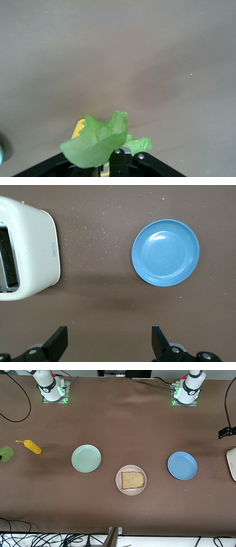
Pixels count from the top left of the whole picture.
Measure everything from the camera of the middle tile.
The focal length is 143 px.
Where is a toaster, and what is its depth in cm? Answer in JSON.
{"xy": [30, 251], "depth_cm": 30.7}
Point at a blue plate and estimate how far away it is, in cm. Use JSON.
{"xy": [166, 252], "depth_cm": 43.8}
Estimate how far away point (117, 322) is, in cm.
50.0
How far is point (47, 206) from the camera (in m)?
0.425
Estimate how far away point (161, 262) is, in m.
0.445
